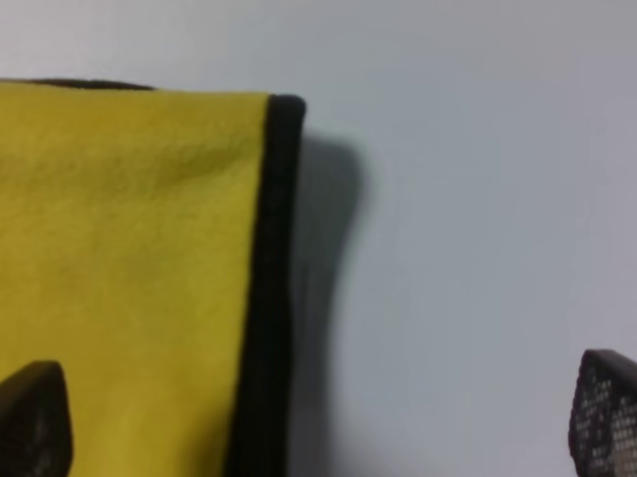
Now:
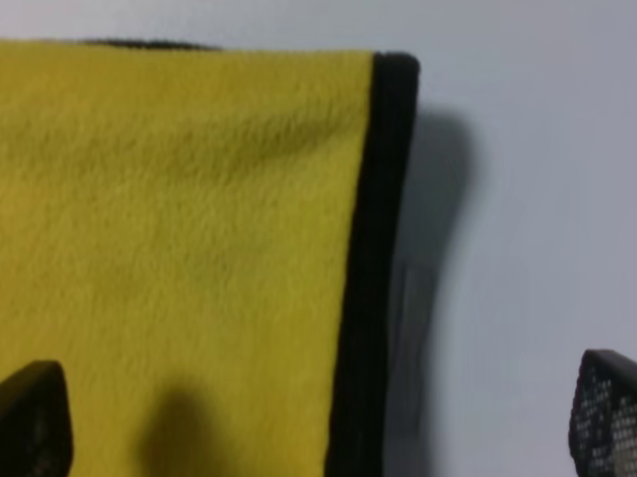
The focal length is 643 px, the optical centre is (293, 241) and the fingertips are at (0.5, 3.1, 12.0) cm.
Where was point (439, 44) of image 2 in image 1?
[332, 85]
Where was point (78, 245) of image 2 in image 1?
[28, 250]
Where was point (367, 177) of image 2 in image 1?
[265, 194]
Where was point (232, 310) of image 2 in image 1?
[158, 303]
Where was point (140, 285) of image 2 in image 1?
[81, 283]
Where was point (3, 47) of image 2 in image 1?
out of view
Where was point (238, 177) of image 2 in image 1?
[161, 193]
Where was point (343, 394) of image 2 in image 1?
[249, 370]
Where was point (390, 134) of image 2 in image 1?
[281, 160]
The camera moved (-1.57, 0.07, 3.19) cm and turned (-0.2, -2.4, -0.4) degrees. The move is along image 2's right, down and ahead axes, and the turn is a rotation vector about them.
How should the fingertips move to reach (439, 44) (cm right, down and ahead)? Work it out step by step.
In image 1: (332, 85)
Lens distortion: small
With the camera's turn undone = (332, 85) rotated by (0.2, 2.4, 0.4) degrees = (360, 82)
Disparity in x = 360 - 439 = -79 px
Pixels from centre = 360 - 293 = 67 px
Depth = (focal length * move right - pixels from centre * move ahead) / disparity = (643 * (-1.57) - 67 * 3.19) / (-79) = (-1009.51 - 213.73) / (-79) = -1223.24 / (-79) = 15.5 cm
Right of the camera = (x - centre x) * depth / focal length = (439 - 293) * 15.5 / 643 = 3.5 cm
Down from the camera = (y - centre y) * depth / focal length = (44 - 241) * 15.5 / 643 = -4.7 cm
From the fingertips = (right, down, depth) - fingertips = (3.5, -4.7, 15.5) - (0.5, 3.1, 12.0) = (3.0, -7.8, 3.5) cm
Between the fingers? no
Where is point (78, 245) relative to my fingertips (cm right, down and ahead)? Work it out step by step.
In image 1: (28, 250)
Lens distortion: small, but the shift is too small to rely on once the turn is undone
Depth by eye ≈ 15.2 cm
Right of the camera = (x - centre x) * depth / focal length = (78 - 293) * 15.2 / 643 = -5.1 cm
Down from the camera = (y - centre y) * depth / focal length = (245 - 241) * 15.2 / 643 = 0.1 cm
From the fingertips = (right, down, depth) - fingertips = (-5.1, 0.1, 15.2) - (0.5, 3.1, 12.0) = (-5.6, -3.0, 3.2) cm
Between the fingers? no
